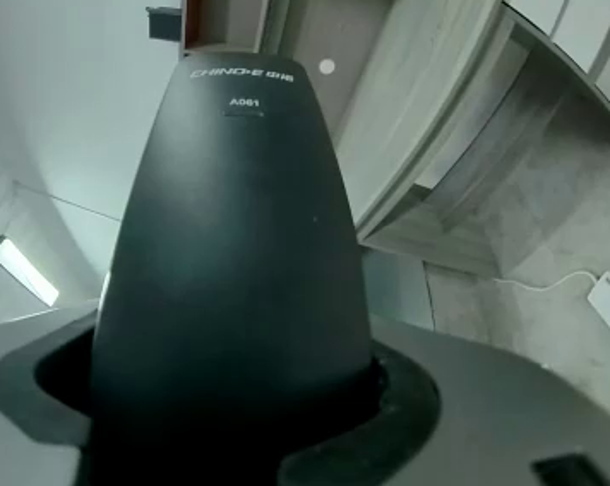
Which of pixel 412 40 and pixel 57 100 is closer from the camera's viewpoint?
pixel 412 40

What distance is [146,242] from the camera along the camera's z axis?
68mm

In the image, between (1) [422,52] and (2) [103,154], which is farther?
(2) [103,154]

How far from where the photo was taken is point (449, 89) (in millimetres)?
364

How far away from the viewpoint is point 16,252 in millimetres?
1179

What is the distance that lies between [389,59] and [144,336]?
0.738 m

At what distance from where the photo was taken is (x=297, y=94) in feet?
0.329

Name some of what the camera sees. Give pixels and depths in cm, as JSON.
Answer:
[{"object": "black casing", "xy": [225, 247], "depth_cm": 7.4}]

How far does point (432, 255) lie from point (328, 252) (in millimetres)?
1019

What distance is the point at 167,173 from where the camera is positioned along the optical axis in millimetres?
77

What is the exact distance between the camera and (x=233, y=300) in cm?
7.0

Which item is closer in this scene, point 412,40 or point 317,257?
point 317,257

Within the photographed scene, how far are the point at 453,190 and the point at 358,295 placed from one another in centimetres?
94.7

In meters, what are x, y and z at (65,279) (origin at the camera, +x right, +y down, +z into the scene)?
(-3.007, 0.701, 2.525)

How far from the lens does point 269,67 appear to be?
10.0 cm

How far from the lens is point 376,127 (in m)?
0.611

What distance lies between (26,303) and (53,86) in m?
2.685

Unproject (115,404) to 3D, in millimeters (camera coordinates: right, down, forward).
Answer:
(-44, 46, 54)
